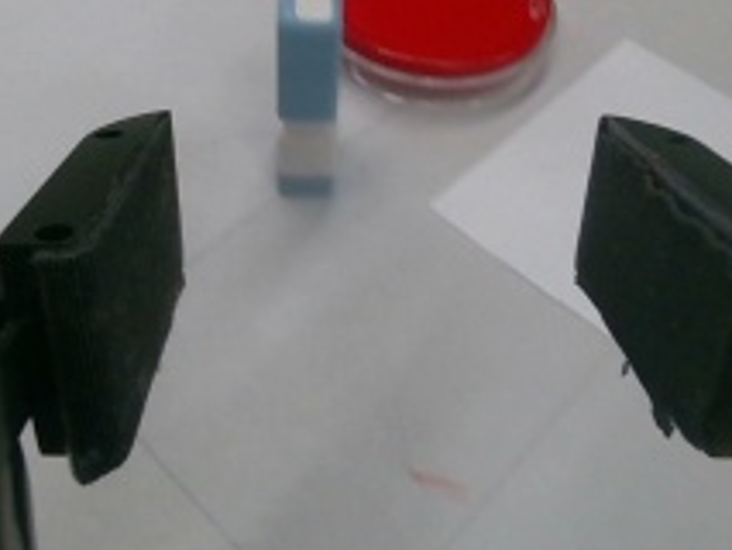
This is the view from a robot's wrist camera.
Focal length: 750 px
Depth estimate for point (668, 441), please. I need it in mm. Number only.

178

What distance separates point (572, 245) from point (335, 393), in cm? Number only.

7.8

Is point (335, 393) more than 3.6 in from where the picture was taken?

yes

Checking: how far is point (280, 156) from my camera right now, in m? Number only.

0.192

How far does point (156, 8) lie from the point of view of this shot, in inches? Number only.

9.5

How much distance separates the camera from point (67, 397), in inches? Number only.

3.2

